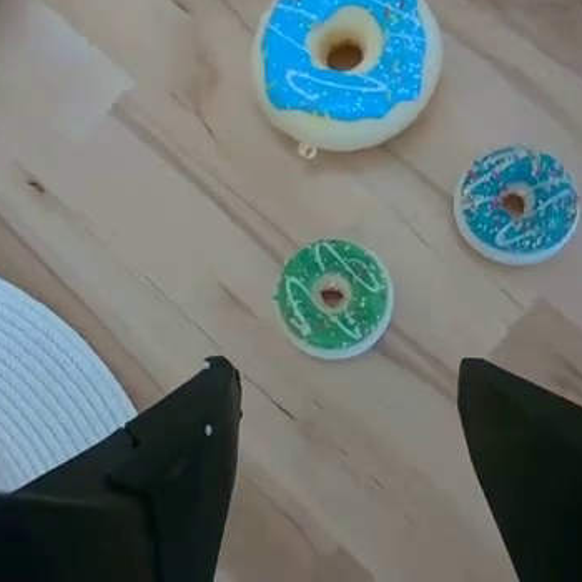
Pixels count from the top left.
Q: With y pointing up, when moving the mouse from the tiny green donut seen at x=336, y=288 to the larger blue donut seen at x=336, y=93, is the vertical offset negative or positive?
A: positive
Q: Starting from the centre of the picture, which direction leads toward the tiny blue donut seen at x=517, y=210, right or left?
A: right
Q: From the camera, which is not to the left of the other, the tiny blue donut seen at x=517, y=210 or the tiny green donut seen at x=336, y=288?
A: the tiny blue donut
